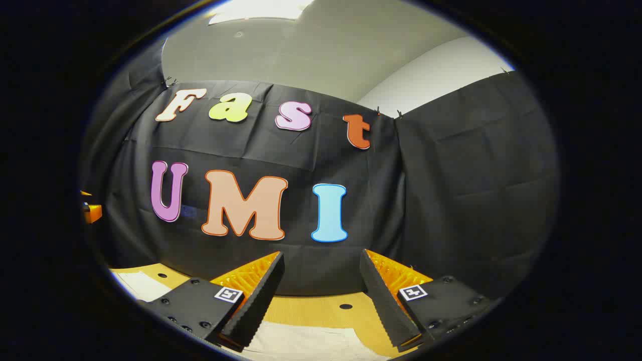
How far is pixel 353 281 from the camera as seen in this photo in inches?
26.18

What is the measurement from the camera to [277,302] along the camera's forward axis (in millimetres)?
516

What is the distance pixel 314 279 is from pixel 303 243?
0.688 ft

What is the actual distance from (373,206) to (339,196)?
201 mm

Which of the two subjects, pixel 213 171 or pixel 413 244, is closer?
pixel 213 171

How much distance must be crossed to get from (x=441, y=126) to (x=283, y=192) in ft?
3.288

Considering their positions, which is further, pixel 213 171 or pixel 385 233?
pixel 385 233

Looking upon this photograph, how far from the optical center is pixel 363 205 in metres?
0.783

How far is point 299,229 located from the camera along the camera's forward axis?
668mm

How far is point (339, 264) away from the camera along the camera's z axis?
655 millimetres

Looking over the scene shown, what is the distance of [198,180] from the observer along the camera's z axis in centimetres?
56.3

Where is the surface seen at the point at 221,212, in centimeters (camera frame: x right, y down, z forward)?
(-42.8, 13.4, 57.8)

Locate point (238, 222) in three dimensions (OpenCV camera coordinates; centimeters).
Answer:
(-35.1, 18.4, 59.8)

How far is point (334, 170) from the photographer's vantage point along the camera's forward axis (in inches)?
30.83

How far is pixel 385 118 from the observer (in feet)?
3.295

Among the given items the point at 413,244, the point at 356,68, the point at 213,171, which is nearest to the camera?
the point at 213,171

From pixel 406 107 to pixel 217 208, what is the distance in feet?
4.938
